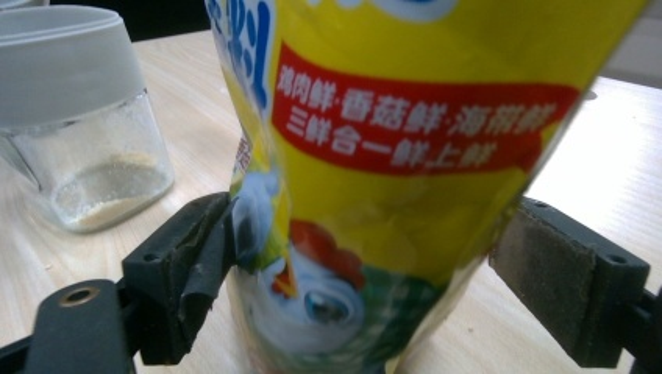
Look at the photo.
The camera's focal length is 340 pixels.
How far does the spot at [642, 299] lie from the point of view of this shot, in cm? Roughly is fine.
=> 6
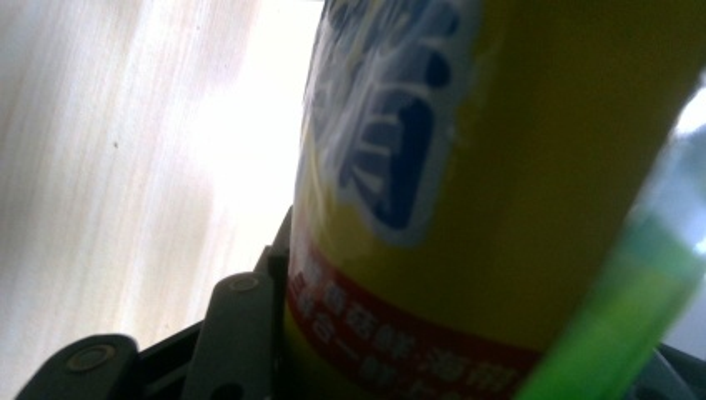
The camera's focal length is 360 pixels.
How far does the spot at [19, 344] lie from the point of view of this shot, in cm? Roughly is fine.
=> 15
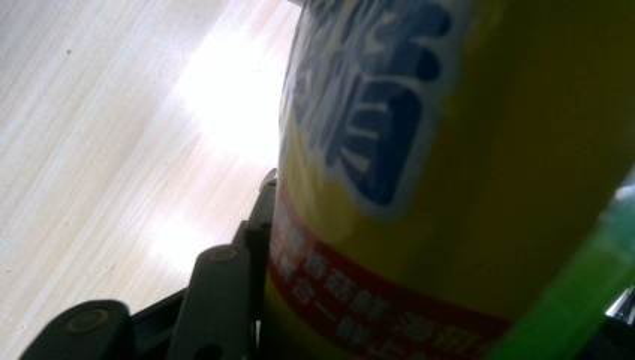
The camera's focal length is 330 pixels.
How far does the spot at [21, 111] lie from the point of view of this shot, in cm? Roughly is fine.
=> 16
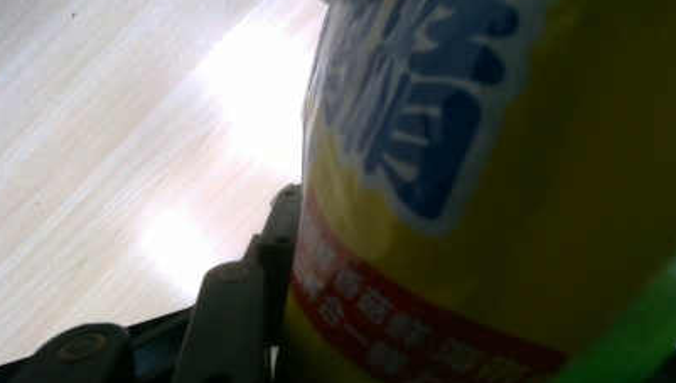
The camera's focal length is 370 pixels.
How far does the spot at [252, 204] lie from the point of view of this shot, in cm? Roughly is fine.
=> 39
